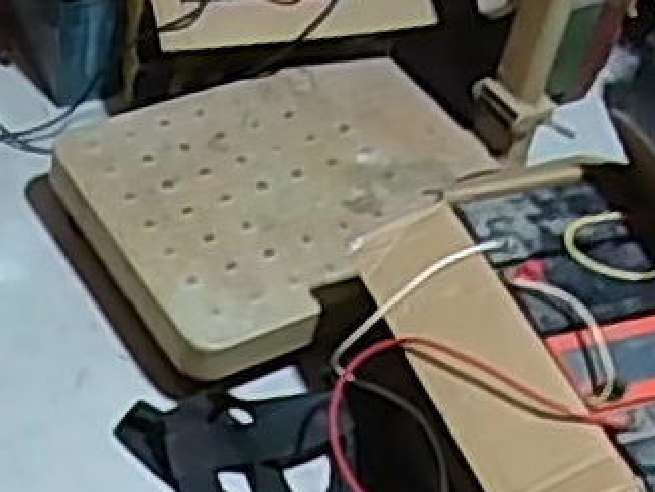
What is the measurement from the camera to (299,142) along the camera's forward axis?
1.29 m

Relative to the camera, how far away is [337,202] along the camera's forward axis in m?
1.24

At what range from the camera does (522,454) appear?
38.31 inches

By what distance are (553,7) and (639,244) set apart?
0.28 m

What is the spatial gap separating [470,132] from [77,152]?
42.6 centimetres

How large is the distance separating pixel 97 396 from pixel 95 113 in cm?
35.7

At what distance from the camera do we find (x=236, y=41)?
1309 mm

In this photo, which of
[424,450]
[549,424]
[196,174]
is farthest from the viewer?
[196,174]

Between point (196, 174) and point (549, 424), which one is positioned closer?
point (549, 424)

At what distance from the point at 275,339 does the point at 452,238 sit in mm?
181

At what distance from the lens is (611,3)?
1453mm

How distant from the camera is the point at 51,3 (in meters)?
1.31

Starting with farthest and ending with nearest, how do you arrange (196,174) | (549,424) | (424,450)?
(196,174)
(424,450)
(549,424)

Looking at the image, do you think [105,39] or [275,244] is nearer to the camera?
[275,244]

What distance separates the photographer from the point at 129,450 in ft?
3.62

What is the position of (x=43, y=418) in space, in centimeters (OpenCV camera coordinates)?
(-25.0, 15.2, 112.1)

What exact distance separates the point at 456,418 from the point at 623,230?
0.24m

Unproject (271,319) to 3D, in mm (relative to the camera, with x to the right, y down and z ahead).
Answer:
(-50, 64, 1134)

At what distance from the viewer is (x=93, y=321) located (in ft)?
3.96

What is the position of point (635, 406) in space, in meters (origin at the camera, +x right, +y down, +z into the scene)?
(0.226, 0.118, 0.997)

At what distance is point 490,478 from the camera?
973 millimetres

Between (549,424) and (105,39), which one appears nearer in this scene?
(549,424)

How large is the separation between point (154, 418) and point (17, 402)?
125 millimetres
